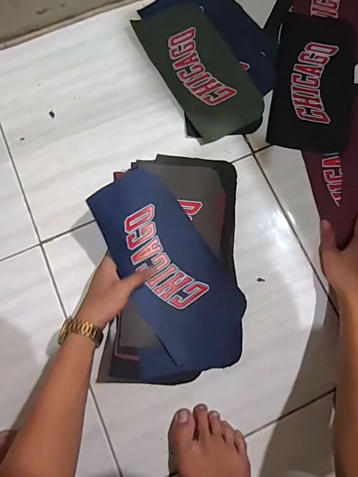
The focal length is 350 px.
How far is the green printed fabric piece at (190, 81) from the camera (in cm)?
65.9
